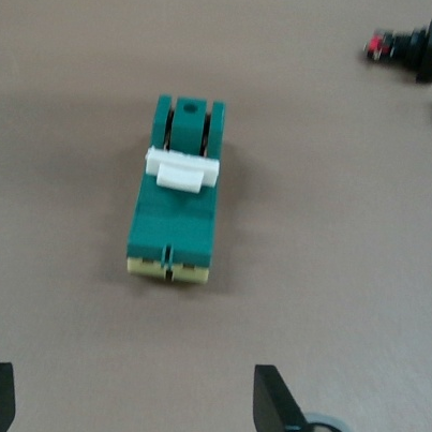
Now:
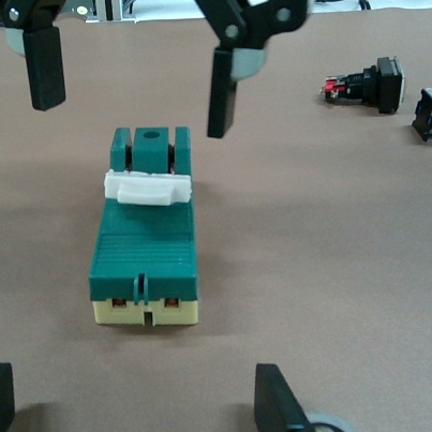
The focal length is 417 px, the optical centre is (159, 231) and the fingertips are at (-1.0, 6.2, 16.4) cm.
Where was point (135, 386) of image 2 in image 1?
[154, 327]
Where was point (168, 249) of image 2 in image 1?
[192, 224]
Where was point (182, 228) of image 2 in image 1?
[206, 206]
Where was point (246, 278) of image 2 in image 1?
[253, 246]
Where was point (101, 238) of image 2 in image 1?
[139, 207]
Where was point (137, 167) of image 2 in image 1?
[175, 144]
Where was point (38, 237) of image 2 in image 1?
[83, 183]
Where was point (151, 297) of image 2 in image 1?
[174, 262]
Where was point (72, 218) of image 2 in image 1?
[114, 167]
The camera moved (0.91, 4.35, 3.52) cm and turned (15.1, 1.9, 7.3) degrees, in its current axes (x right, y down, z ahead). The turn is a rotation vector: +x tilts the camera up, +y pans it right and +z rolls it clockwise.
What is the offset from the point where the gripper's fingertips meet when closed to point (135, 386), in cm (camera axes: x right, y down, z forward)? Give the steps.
In image 1: (154, 327)
Lens distortion: small
Corrected for the turn = (154, 327) rotated by (-15.1, -1.9, -7.3) degrees = (160, 454)
Parallax in y = 454 - 386 = 68 px
Pixels from centre = 454 - 231 = 223 px
Depth = (focal length * move down - pixels from centre * move ahead) / parallax = (417 * 4.35 - 223 * 3.52) / 68 = (1813.95 - 784.96) / 68 = 1028.99 / 68 = 15.1 cm
Right of the camera = (x - centre x) * depth / focal length = (135 - 159) * 15.1 / 417 = -0.9 cm
Down from the camera = (y - centre y) * depth / focal length = (386 - 231) * 15.1 / 417 = 5.6 cm
Offset = (right, down, depth) - fingertips = (-0.9, 5.6, 15.1) - (-1.0, 6.2, 16.4) = (0.1, -0.6, -1.3) cm
Between the fingers? yes
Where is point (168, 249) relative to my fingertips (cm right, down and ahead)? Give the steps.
In image 1: (192, 224)
Lens distortion: small
Corrected for the turn = (192, 224) rotated by (-15.1, -1.9, -7.3) degrees = (185, 332)
Parallax in y = 332 - 249 = 83 px
Pixels from centre = 332 - 231 = 101 px
Depth = (focal length * move down - pixels from centre * move ahead) / parallax = (417 * 4.35 - 101 * 3.52) / 83 = (1813.95 - 355.52) / 83 = 1458.43 / 83 = 17.6 cm
Right of the camera = (x - centre x) * depth / focal length = (168 - 159) * 17.6 / 417 = 0.4 cm
Down from the camera = (y - centre y) * depth / focal length = (249 - 231) * 17.6 / 417 = 0.8 cm
Offset = (right, down, depth) - fingertips = (0.4, 0.8, 17.6) - (-1.0, 6.2, 16.4) = (1.4, -5.4, 1.2) cm
Between the fingers? no
